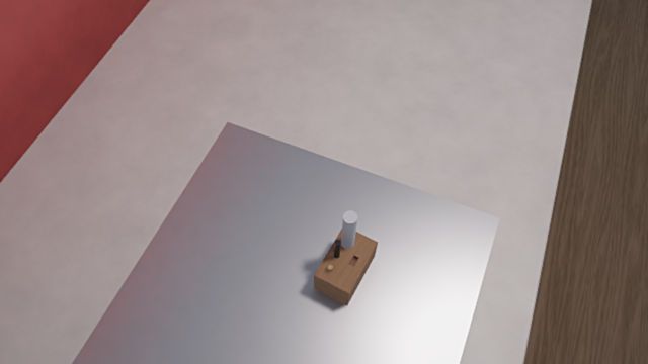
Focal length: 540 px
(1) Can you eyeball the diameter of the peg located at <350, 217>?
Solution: Around 0.6 inches.
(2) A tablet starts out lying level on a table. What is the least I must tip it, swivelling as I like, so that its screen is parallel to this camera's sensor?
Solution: Around 31 degrees.
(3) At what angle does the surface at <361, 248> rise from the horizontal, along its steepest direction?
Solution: Around 0 degrees.
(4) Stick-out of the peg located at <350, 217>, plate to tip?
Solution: Around 2.4 inches.
